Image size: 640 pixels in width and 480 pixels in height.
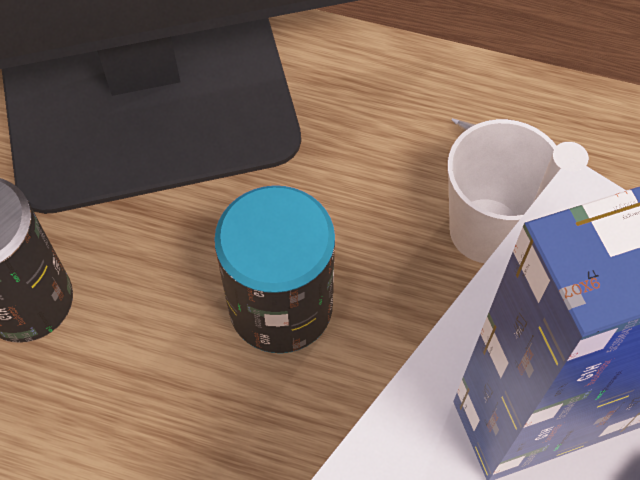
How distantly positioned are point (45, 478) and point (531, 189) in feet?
1.266

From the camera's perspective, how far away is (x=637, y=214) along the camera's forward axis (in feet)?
0.901

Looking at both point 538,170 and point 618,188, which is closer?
point 618,188

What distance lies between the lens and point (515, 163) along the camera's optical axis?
0.677 metres

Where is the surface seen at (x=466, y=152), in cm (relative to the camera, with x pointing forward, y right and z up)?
(66.0, 10.1, 6.1)

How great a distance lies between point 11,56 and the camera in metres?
0.673

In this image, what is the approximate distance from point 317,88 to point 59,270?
0.258 meters

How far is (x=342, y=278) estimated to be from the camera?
0.690 meters

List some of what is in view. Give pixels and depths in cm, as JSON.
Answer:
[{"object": "cup", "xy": [493, 182], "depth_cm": 70.0}, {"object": "monitor", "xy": [142, 95], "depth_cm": 75.3}]

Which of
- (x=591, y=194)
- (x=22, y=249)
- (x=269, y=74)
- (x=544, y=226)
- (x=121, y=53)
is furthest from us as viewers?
(x=269, y=74)

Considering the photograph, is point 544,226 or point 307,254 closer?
point 544,226

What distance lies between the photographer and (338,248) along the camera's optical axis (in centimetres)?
70.2

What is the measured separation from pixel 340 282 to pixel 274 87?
0.174 m

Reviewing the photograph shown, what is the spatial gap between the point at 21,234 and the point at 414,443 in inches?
11.28

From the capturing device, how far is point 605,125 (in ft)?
2.470

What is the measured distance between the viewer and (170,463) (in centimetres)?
62.8

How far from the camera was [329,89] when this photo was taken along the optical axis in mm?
769

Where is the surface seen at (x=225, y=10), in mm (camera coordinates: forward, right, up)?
(685, -68, 165)
